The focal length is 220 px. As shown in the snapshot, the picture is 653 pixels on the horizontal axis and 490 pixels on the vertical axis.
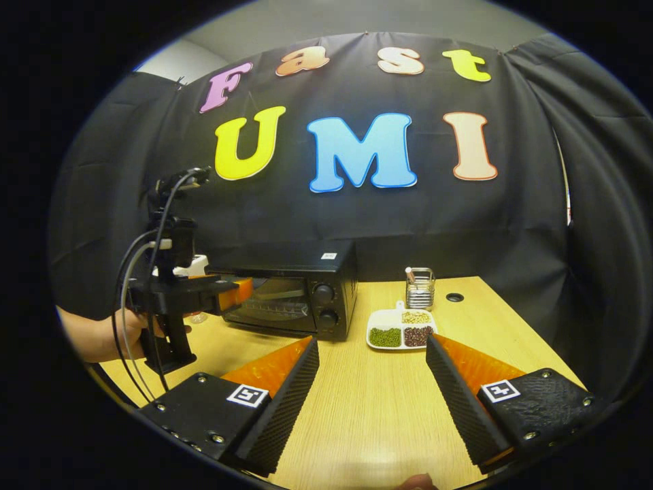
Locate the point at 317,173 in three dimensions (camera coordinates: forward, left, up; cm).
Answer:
(71.9, 3.9, 27.7)

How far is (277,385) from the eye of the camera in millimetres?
84

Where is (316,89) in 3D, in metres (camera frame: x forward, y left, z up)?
(0.655, 0.079, 0.691)

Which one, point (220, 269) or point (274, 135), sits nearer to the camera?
point (220, 269)

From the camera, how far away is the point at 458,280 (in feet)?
2.23

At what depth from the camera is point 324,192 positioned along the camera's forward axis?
729mm

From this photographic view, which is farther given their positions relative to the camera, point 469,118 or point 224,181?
point 224,181

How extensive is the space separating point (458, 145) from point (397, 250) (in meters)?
0.48

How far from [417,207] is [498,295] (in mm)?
514

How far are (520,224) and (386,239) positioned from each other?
533 millimetres

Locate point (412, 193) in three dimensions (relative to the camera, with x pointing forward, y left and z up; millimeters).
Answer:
(662, -278, 196)

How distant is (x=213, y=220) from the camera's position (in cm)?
85.2

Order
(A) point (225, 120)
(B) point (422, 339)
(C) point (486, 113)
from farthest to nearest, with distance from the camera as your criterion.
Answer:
(A) point (225, 120)
(C) point (486, 113)
(B) point (422, 339)

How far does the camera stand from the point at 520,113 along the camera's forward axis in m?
0.46

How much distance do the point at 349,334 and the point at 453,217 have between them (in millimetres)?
541

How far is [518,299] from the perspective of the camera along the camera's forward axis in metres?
0.60

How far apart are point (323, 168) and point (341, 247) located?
335 millimetres

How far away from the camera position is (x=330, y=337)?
449 millimetres

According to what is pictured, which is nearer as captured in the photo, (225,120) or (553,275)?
(553,275)

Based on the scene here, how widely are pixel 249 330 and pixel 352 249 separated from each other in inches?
14.92

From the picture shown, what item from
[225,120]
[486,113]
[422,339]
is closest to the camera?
[422,339]

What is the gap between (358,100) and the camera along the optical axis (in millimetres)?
630

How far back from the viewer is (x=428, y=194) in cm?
64.9
